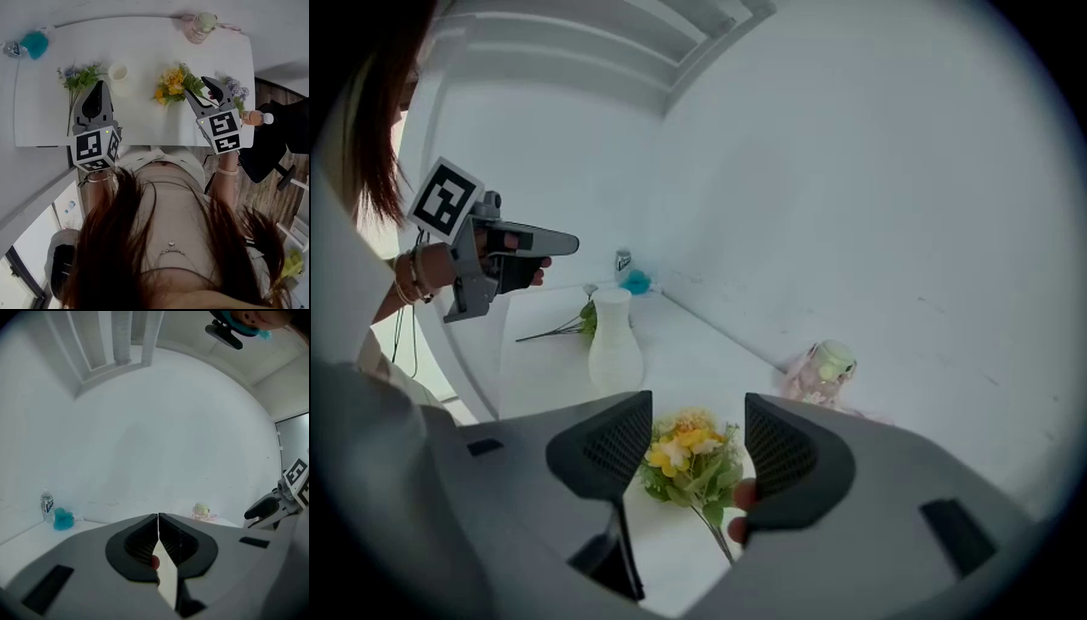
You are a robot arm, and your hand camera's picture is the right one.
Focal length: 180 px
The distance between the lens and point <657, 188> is seventy-three centimetres.
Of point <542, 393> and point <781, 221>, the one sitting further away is point <781, 221>.
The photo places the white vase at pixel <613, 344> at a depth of twenty-seven centimetres.
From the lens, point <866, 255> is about twenty-nine centimetres away.
